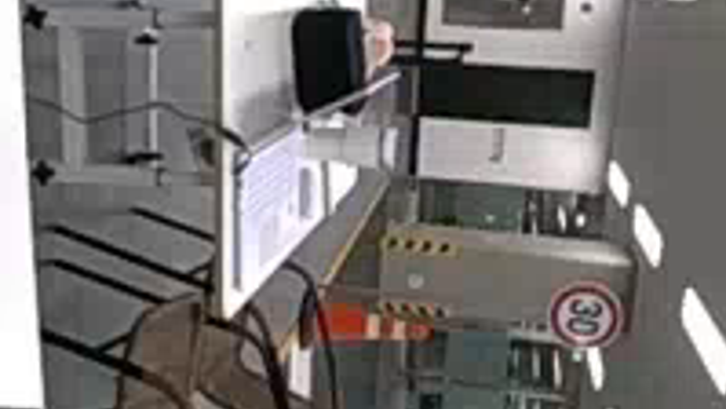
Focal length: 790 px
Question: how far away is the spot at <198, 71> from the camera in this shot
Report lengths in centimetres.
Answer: 296 cm.

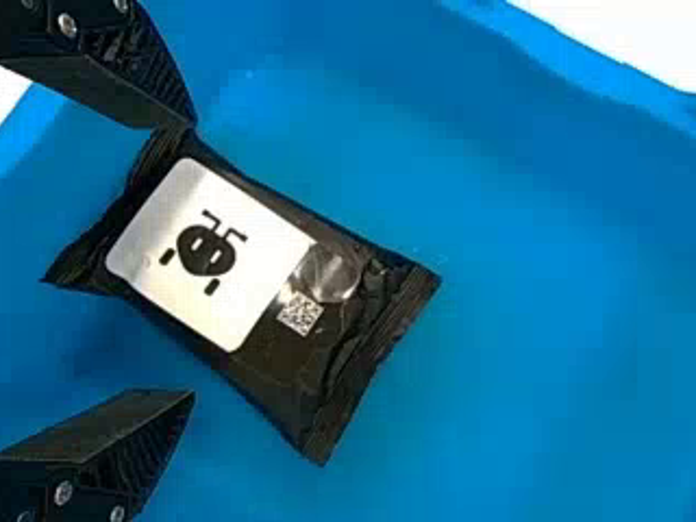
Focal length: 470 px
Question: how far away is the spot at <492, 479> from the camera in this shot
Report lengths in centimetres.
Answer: 19 cm.

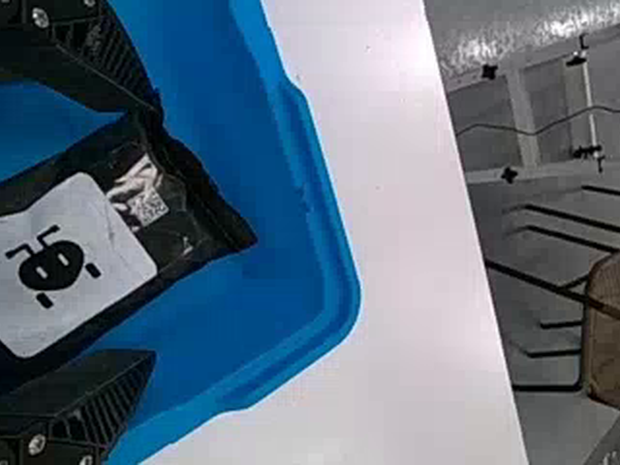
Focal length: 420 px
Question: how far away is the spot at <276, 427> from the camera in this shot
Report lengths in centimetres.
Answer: 28 cm.

